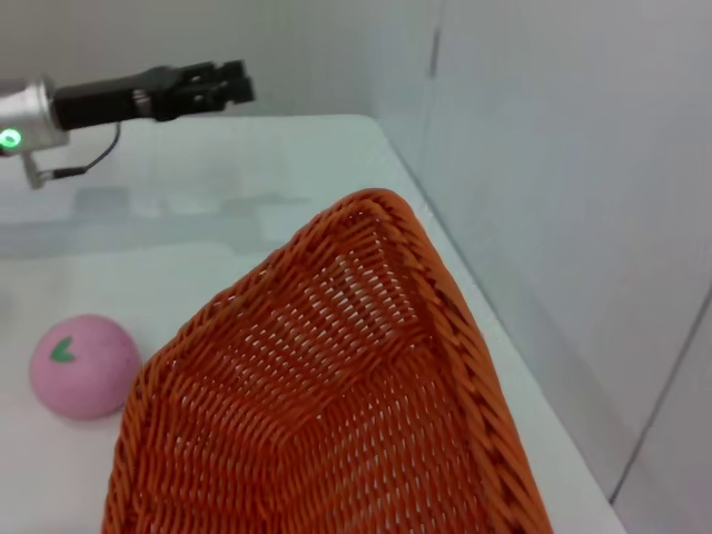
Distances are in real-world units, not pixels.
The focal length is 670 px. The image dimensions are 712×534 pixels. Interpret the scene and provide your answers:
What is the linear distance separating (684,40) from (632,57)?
3.7cm

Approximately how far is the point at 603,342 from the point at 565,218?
8.1 cm

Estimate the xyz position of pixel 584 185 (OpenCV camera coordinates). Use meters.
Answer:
(0.133, -0.050, 0.407)

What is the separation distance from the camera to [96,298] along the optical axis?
50.0 cm

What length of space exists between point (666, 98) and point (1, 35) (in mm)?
743

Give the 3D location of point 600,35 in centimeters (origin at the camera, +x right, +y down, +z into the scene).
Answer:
(13.1, -13.0, 37.8)

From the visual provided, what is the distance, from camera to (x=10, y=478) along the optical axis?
381 millimetres

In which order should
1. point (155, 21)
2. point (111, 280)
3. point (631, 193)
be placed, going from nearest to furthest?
point (631, 193) < point (111, 280) < point (155, 21)

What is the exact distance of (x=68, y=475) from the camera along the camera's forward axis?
385mm

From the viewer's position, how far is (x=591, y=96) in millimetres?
392

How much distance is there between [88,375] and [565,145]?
0.320m

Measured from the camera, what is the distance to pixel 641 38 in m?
0.346

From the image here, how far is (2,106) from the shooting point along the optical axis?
18.03 inches

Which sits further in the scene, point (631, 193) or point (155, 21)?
point (155, 21)

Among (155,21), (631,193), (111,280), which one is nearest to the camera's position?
(631,193)

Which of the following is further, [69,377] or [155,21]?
[155,21]

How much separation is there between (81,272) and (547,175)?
0.353 m

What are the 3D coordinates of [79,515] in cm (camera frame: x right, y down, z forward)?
(-15.3, 13.3, 36.6)

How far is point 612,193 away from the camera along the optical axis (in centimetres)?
38.2

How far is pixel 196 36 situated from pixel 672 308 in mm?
656

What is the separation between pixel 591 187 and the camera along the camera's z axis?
0.401 meters

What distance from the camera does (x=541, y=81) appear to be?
44.1 cm
